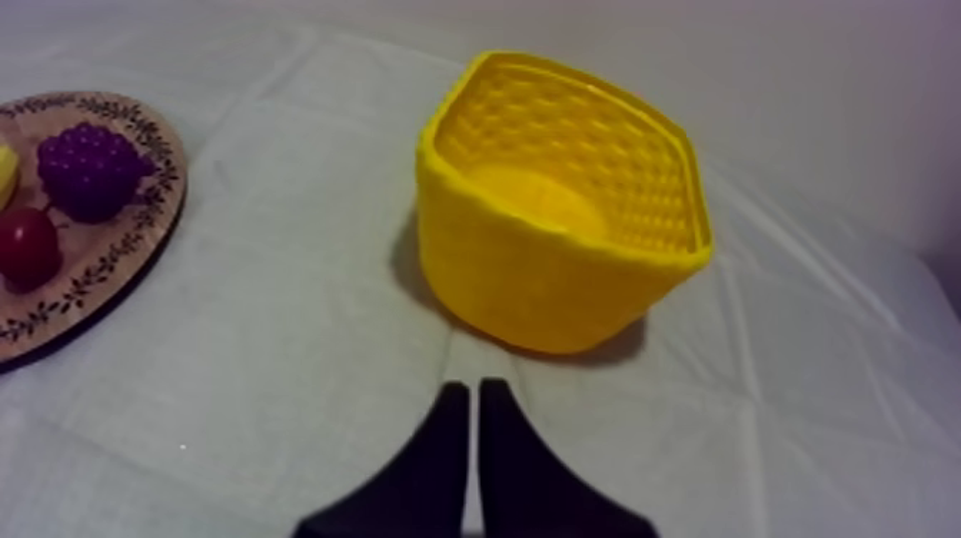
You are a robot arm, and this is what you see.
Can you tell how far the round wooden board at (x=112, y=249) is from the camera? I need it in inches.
It's about 11.4in away.

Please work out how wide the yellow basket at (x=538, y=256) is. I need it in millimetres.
Around 158mm, I'd say.

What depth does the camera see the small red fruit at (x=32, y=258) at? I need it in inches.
Around 9.6in.

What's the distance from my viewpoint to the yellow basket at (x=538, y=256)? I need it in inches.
Roughly 10.9in.

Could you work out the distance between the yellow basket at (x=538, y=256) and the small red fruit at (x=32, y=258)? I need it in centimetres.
Looks like 29.7cm.

